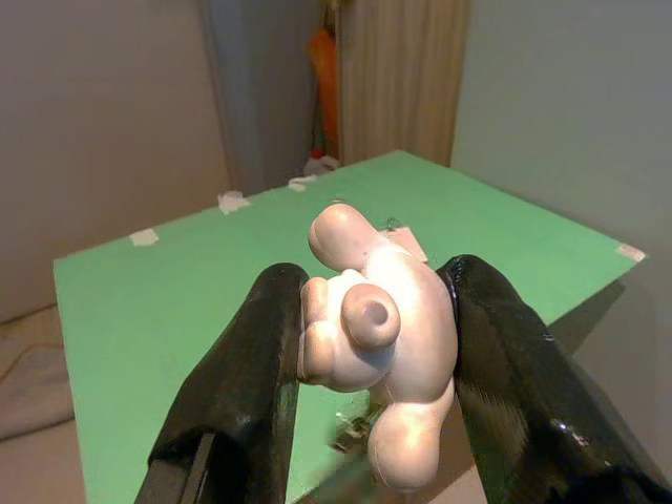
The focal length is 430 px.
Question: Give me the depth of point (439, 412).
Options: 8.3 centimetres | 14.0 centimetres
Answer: 8.3 centimetres

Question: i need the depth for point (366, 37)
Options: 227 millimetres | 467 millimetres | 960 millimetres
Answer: 960 millimetres

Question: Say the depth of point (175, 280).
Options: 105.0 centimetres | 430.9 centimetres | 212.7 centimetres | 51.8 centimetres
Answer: 51.8 centimetres

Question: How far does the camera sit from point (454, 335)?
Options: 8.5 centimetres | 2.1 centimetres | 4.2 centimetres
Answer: 8.5 centimetres

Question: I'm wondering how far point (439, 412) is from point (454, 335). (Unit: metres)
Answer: 0.015 metres

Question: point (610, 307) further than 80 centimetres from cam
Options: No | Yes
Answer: No

